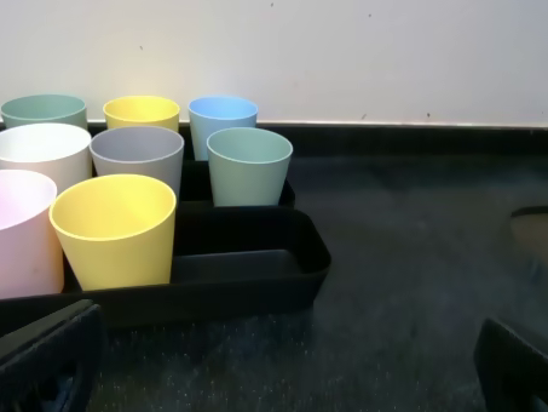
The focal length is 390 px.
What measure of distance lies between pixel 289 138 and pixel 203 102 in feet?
0.430

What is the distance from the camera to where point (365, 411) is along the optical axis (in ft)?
0.774

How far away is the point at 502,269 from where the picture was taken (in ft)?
1.212

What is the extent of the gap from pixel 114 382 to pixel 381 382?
16.9 centimetres

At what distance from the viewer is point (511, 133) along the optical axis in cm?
59.9

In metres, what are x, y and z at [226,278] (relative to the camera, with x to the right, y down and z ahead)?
(-0.039, 0.059, 0.321)

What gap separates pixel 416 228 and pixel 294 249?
5.91 inches

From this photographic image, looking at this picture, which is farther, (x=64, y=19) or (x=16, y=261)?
(x=64, y=19)

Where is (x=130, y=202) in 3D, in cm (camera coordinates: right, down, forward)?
(-10.3, -0.2, 28.0)

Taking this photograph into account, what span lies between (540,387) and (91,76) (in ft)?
1.531

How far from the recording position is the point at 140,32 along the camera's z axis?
0.414 meters

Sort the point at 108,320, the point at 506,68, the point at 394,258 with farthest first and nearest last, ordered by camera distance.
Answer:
the point at 506,68, the point at 394,258, the point at 108,320

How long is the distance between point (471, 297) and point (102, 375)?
11.43 inches

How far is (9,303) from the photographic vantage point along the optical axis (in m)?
0.229

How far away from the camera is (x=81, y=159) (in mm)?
311

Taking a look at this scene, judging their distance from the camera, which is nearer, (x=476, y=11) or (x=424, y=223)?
(x=424, y=223)

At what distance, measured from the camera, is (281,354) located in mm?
264

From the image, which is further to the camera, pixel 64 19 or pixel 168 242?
pixel 64 19

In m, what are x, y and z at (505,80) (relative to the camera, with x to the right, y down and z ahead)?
(0.330, -0.178, 0.561)

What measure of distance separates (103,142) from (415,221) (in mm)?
322

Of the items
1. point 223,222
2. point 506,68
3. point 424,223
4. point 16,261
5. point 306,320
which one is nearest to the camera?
point 16,261

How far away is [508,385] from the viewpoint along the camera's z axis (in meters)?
0.085

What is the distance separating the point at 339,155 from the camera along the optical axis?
54.5 cm
